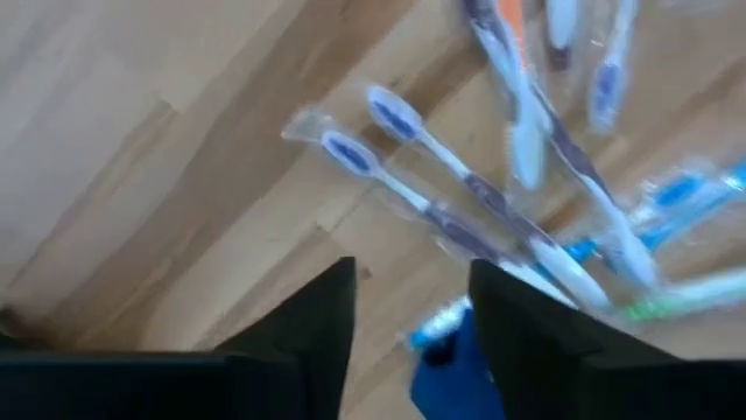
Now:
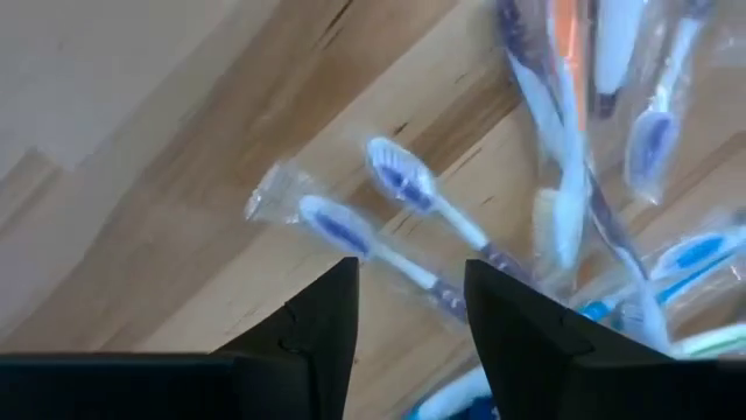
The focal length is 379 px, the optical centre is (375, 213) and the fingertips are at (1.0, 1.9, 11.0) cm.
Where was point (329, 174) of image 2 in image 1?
[345, 116]
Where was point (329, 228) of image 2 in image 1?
[338, 149]
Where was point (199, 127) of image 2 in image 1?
[258, 81]
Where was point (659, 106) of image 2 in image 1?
[609, 57]
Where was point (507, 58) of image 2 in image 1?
[473, 28]
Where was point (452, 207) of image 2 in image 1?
[435, 139]
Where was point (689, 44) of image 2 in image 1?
[633, 4]
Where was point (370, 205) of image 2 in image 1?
[376, 141]
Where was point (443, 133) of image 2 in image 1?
[428, 84]
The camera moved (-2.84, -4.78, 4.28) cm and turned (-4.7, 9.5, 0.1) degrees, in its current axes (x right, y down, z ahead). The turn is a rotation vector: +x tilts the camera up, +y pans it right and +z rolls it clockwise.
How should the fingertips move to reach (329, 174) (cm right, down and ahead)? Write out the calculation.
In image 1: (345, 116)
Lens distortion: small
With the camera's turn undone = (345, 116) rotated by (4.7, -9.5, -0.1) degrees = (278, 79)
Parallax in y = 79 - 174 = -95 px
Pixels from centre = 79 - 213 = -134 px
Depth = (focal length · move down - pixels from centre · move ahead) / parallax = (379 · (-4.78) - (-134) · 4.28) / (-95) = (-1811.62 - (-573.52)) / (-95) = -1238.1 / (-95) = 13.0 cm
Right of the camera = (x - centre x) · depth / focal length = (329 - 375) · 13.0 / 379 = -1.6 cm
Down from the camera = (y - centre y) · depth / focal length = (174 - 213) · 13.0 / 379 = -1.3 cm
Offset = (right, down, depth) - fingertips = (-1.6, -1.3, 13.0) - (1.0, 1.9, 11.0) = (-2.6, -3.2, 2.0) cm
Between the fingers? no
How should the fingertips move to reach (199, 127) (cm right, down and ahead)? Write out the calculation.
In image 1: (258, 81)
Lens distortion: small
With the camera's turn undone = (258, 81) rotated by (4.7, -9.5, -0.1) degrees = (179, 34)
Parallax in y = 34 - 127 = -93 px
Pixels from centre = 34 - 213 = -179 px
Depth = (focal length · move down - pixels from centre · move ahead) / parallax = (379 · (-4.78) - (-179) · 4.28) / (-93) = (-1811.62 - (-766.12)) / (-93) = -1045.5 / (-93) = 11.2 cm
Right of the camera = (x - centre x) · depth / focal length = (199 - 375) · 11.2 / 379 = -5.2 cm
Down from the camera = (y - centre y) · depth / focal length = (127 - 213) · 11.2 / 379 = -2.5 cm
Offset = (right, down, depth) - fingertips = (-5.2, -2.5, 11.2) - (1.0, 1.9, 11.0) = (-6.2, -4.4, 0.2) cm
Between the fingers? no
